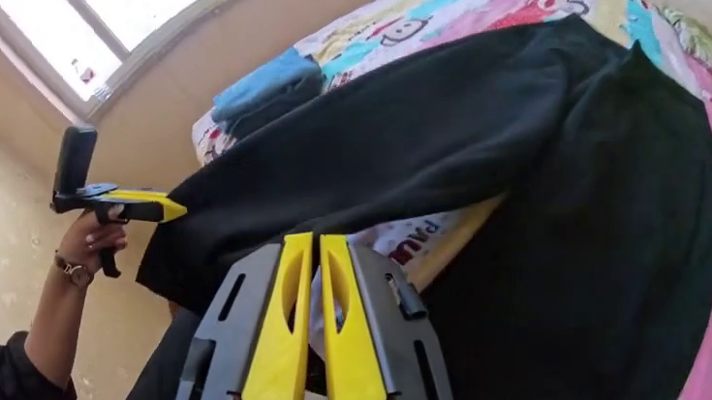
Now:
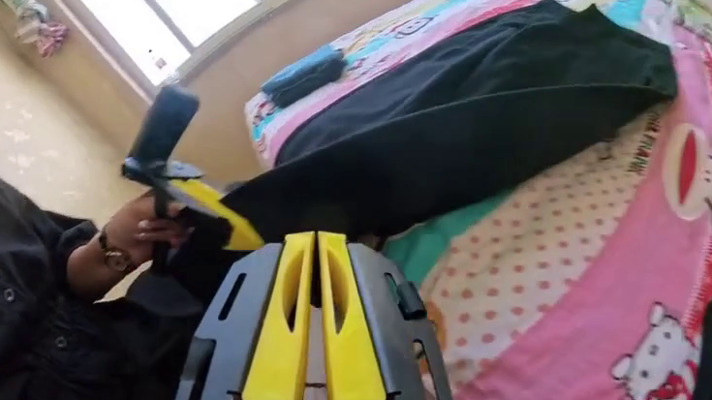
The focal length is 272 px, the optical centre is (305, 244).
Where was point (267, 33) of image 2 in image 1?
[213, 32]
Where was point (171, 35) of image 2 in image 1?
[101, 41]
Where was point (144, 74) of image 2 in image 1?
[72, 88]
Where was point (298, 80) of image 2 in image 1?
[263, 104]
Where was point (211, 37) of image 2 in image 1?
[147, 39]
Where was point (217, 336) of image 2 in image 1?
on the gripper
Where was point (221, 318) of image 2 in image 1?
on the gripper
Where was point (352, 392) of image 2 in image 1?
on the gripper
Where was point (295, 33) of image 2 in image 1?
[246, 32]
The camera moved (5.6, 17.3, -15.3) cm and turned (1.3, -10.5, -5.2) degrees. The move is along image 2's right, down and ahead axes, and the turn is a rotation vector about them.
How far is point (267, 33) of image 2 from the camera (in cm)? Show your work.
Match in image 1: (213, 32)
Lens distortion: too large to triangulate
Depth by eye ≈ 114.1 cm
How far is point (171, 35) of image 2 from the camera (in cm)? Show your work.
Match in image 1: (101, 41)
Lens distortion: too large to triangulate
Depth by eye ≈ 112.6 cm
